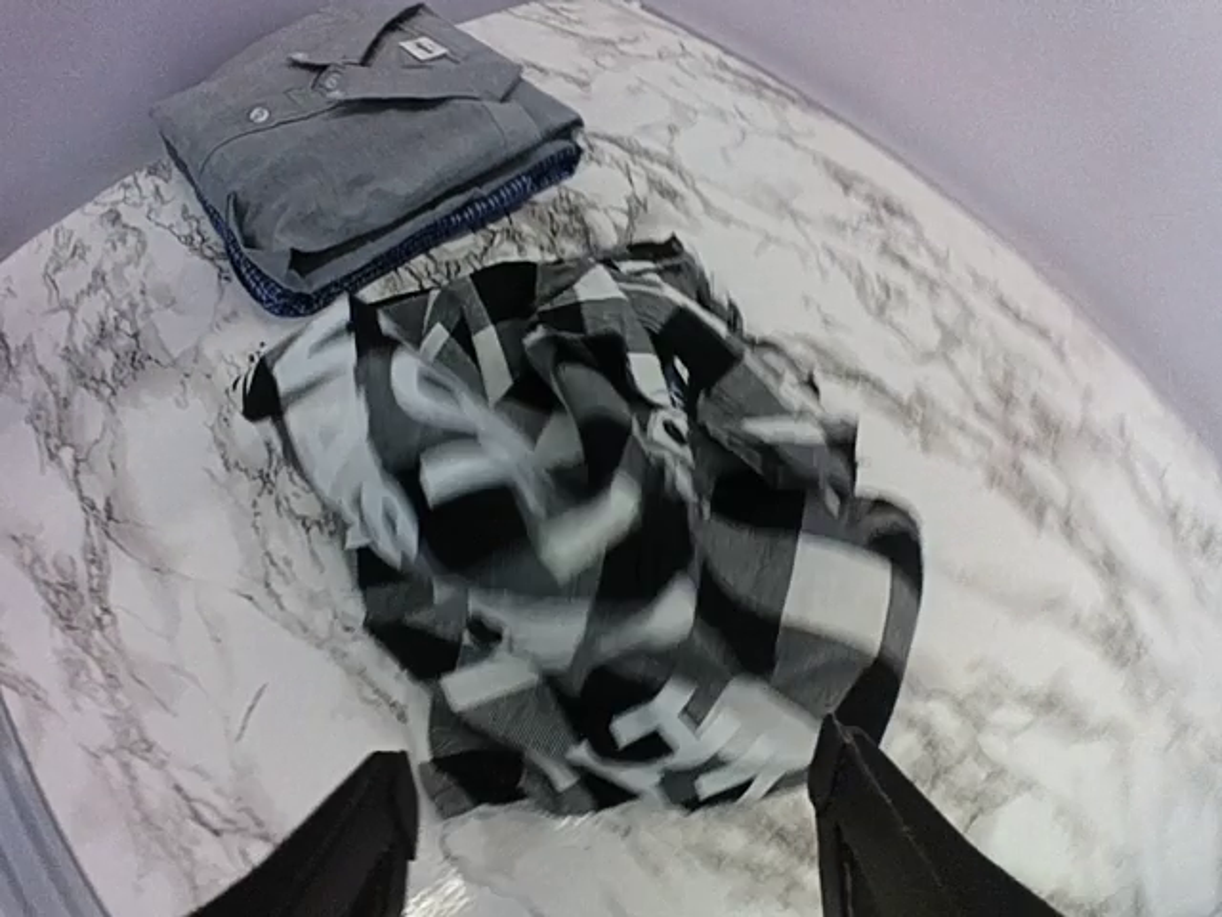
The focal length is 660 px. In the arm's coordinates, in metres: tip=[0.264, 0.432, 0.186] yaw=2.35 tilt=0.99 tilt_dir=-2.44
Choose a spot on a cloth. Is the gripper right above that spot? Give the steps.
Cloth: pixel (634, 574)
Where the gripper would land: (560, 796)
Offset right in the picture ≈ 0.017 m
Offset up in the picture ≈ 0.060 m
Picture right, in the arm's axes = (cos(yaw), sin(yaw)) = (cos(2.35), sin(2.35)) = (-0.703, 0.711)
Picture up, in the arm's axes = (-sin(yaw), cos(yaw)) = (-0.711, -0.703)
Move = offset right · picture right + offset up · picture up = 0.017 · (-0.703, 0.711) + 0.060 · (-0.711, -0.703) = (-0.055, -0.030) m
Goal = tip + move = (0.264, 0.432) + (-0.055, -0.030) = (0.209, 0.402) m
Distance to move = √((-0.055)² + (-0.030)²) = 0.063 m
Lined up (within 0.02 m)? 0.063 ≥ 0.02, so no
